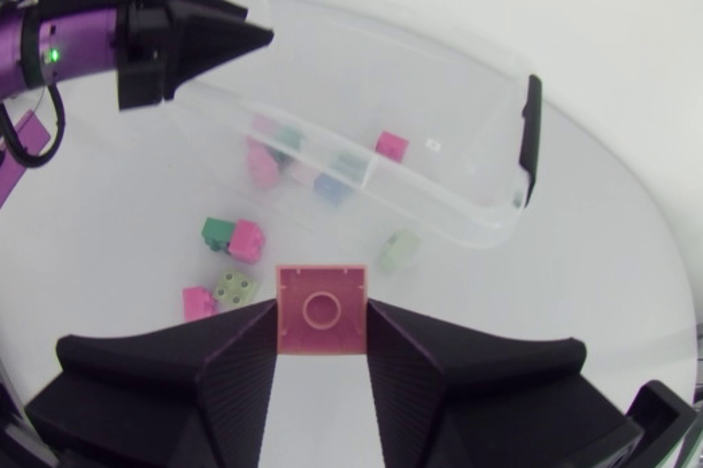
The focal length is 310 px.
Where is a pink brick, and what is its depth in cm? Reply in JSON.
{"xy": [247, 239], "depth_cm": 26.6}
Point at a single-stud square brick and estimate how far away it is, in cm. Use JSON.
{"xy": [321, 290], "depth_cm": 9.8}
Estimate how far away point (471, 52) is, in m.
0.45
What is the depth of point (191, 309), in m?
0.24
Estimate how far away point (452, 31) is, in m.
0.44
